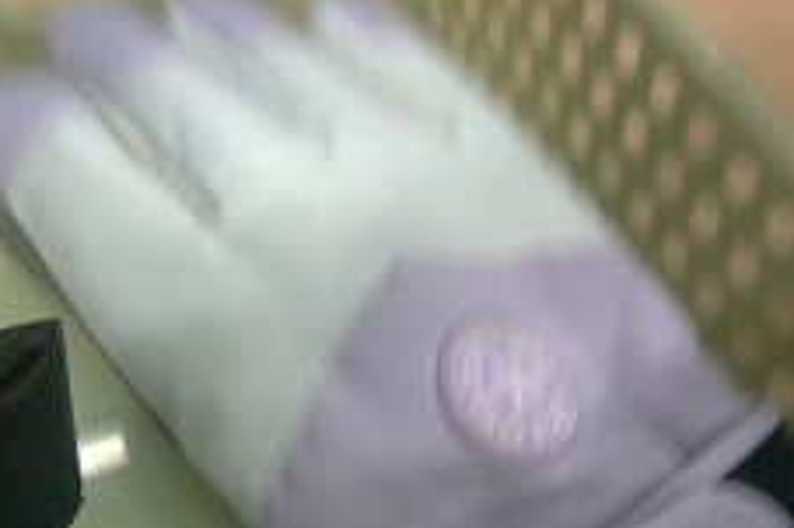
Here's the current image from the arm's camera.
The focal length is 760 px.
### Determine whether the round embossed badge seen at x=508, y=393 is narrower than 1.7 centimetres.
No

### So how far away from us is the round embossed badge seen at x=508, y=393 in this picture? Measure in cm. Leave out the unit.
14.0

